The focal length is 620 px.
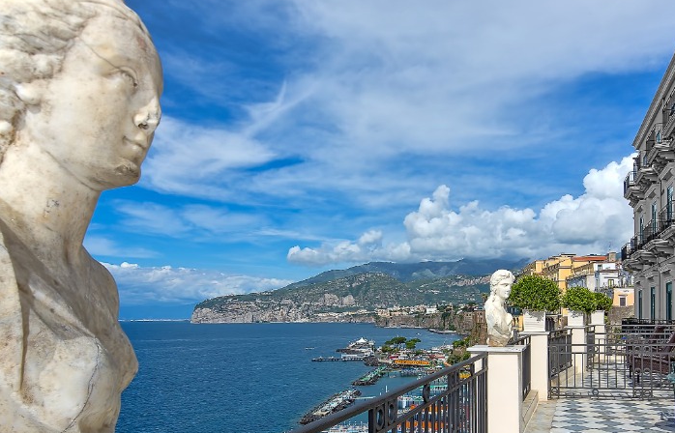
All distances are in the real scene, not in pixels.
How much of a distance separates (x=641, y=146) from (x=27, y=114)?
32.7m

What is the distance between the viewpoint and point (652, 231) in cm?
2505

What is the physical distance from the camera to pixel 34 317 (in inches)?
47.3

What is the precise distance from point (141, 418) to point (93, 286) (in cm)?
5305

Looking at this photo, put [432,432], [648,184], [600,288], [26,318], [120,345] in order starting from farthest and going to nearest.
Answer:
[600,288], [648,184], [432,432], [120,345], [26,318]

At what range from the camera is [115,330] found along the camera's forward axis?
1523mm

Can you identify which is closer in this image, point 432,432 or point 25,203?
point 25,203

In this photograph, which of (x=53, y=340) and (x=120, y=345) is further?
(x=120, y=345)

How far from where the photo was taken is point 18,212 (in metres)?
1.30

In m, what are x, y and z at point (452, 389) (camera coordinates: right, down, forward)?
(0.83, 1.24, 4.42)

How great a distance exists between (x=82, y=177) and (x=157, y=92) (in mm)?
241

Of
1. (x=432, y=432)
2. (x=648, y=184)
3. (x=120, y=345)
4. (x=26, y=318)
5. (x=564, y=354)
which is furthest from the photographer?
(x=648, y=184)

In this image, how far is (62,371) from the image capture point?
1202 mm

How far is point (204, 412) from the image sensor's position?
51804mm

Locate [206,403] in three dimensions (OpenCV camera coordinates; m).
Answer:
(-11.02, 16.06, 55.82)

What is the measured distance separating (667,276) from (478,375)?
21277 mm

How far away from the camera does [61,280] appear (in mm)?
1359

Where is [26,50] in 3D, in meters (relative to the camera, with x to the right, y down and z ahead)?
(-0.60, -0.33, 1.27)

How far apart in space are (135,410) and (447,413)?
54.1m

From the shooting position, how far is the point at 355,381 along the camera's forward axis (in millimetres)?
64910

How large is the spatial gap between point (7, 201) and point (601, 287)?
55301 millimetres

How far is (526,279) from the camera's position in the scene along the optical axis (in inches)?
940

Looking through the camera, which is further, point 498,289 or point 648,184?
point 648,184
